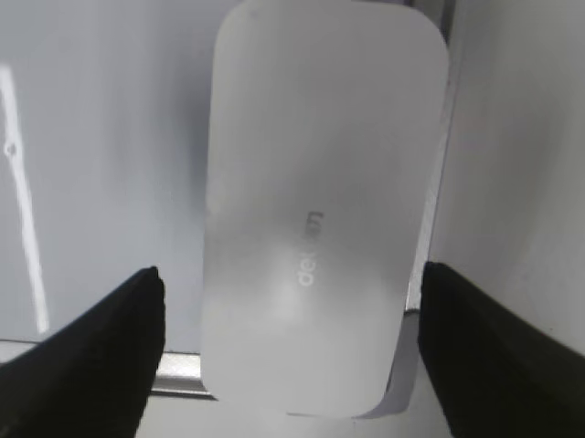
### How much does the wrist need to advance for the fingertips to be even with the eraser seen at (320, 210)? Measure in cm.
2.2 cm

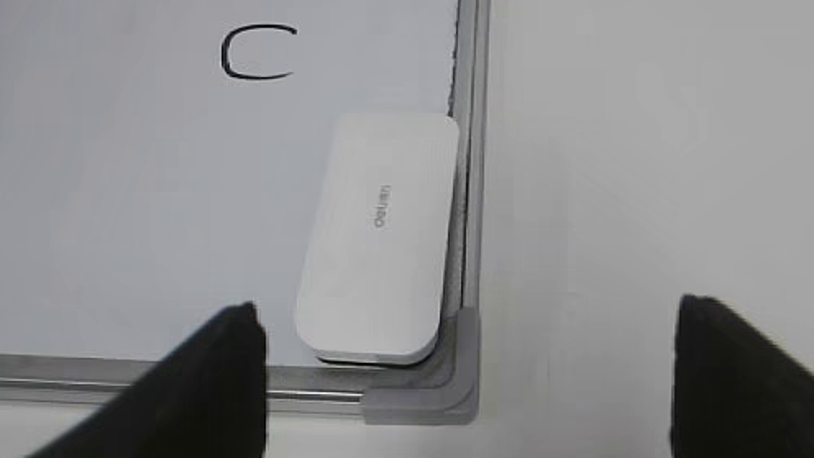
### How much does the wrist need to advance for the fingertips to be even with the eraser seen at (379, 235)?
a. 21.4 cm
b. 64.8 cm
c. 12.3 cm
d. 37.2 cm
a. 21.4 cm

